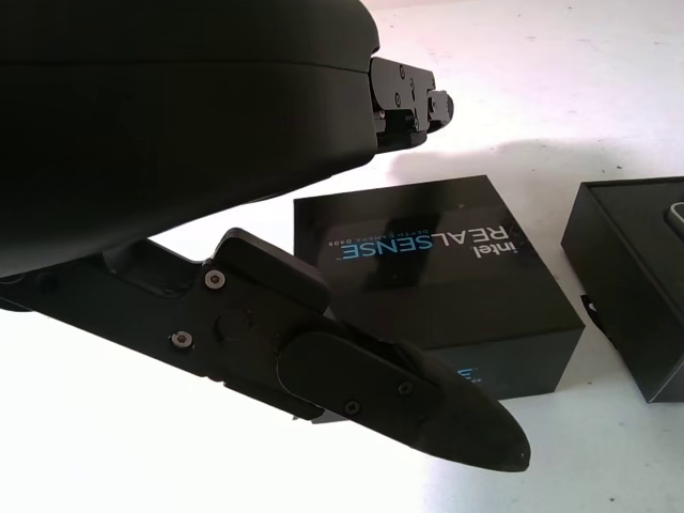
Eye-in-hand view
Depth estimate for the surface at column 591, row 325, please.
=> 20 cm
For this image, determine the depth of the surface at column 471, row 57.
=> 43 cm
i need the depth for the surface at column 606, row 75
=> 37 cm
